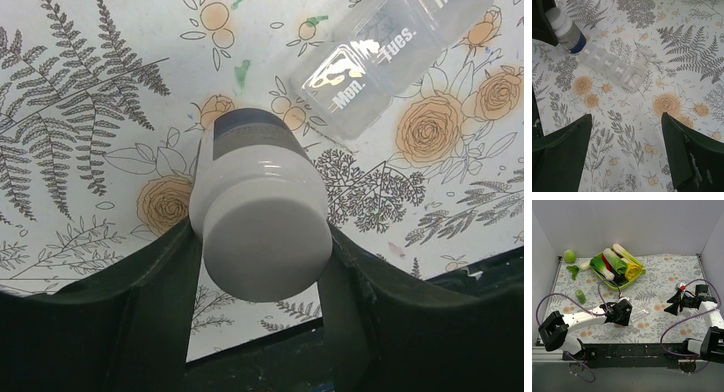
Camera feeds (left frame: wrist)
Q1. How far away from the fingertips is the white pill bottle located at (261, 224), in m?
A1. 0.049

